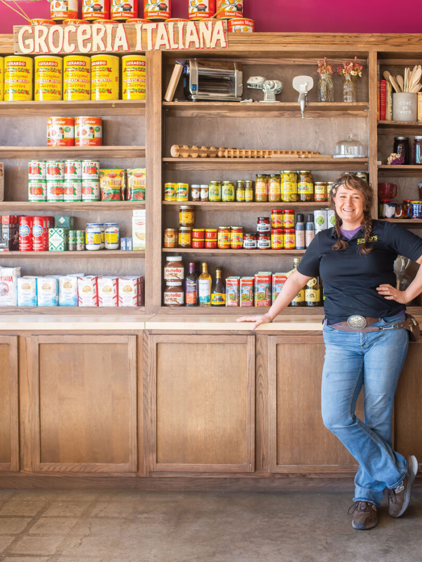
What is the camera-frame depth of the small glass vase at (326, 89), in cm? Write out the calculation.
Edges: (326, 72), (326, 102)
Real span across the line of sight: about 17.8 cm
Span in the image = 102 - 72 = 30 px
Focal length: about 650 px
Depth = focal length * real span / span in the image = 650 * 17.8 / 30 = 385.7 cm
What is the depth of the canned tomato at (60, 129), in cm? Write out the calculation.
Edges: (60, 116), (60, 146)
Real span across the line of sight: about 17.7 cm
Span in the image = 146 - 116 = 30 px
Depth = focal length * real span / span in the image = 650 * 17.7 / 30 = 383.5 cm
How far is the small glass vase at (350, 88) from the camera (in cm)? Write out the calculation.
Edges: (349, 74), (349, 102)
Real span across the line of sight: about 16.6 cm
Span in the image = 102 - 74 = 28 px
Depth = focal length * real span / span in the image = 650 * 16.6 / 28 = 385.4 cm
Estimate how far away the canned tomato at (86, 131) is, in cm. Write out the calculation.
Edges: (88, 116), (88, 146)
Real span across the line of sight: about 17.8 cm
Span in the image = 146 - 116 = 30 px
Depth = focal length * real span / span in the image = 650 * 17.8 / 30 = 385.7 cm
